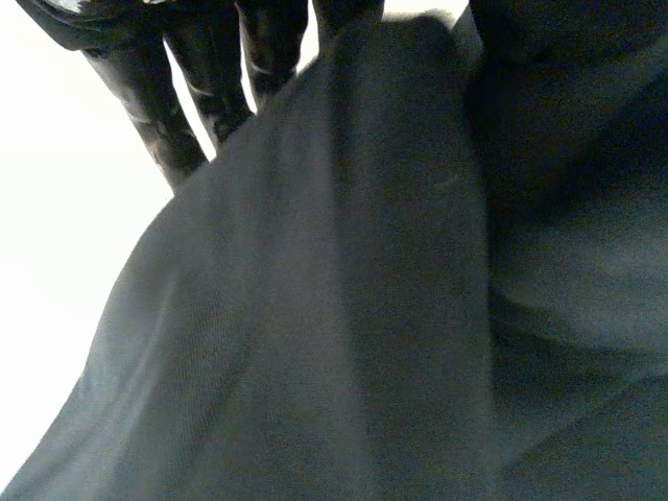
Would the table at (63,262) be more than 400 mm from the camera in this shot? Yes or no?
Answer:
Yes
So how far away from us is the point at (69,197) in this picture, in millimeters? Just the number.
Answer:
666
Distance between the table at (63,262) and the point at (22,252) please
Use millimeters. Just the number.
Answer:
54
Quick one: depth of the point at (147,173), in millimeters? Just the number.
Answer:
661
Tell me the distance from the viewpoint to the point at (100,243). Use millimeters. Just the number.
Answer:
600
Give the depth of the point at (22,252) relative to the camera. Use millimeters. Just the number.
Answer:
586
